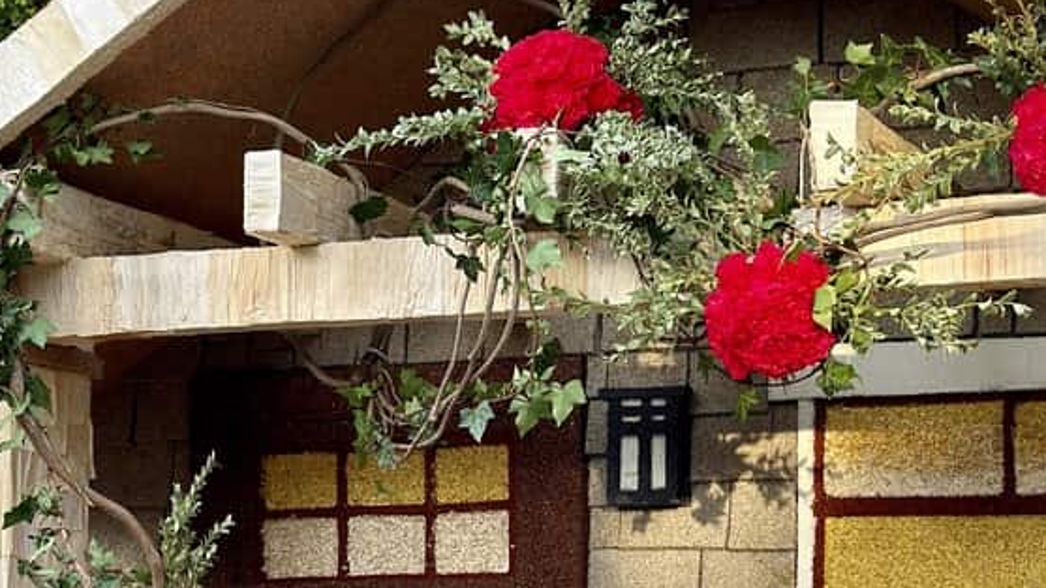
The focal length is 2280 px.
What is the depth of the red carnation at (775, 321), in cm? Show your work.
Opposite edges: (767, 242), (767, 383)
Actual size ≈ 27.5 cm
Size in the image = 383 − 242 = 141 px
Distance = focal length × actual size / size in the image = 2280 × 27.5 / 141 = 444.7 cm
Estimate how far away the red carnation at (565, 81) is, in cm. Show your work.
Opposite edges: (490, 99), (639, 100)
Actual size ≈ 31.0 cm
Size in the image = √((639 − 490)² + (100 − 99)²) = 149 px
Distance = focal length × actual size / size in the image = 2280 × 31.0 / 149 = 474.4 cm
